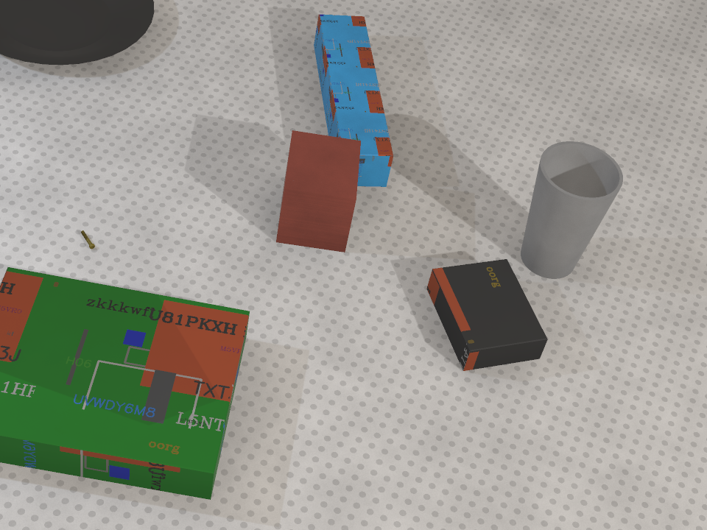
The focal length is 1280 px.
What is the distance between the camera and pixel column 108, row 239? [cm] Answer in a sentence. It's 107.4cm away.
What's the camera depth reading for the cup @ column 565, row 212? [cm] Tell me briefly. 105.2cm or so.
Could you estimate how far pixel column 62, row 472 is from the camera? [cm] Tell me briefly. Estimated at 91.4cm.
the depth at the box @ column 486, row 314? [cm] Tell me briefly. Roughly 104.4cm from the viewpoint.
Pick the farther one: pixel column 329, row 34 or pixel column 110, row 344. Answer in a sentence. Pixel column 329, row 34 lies farther out.
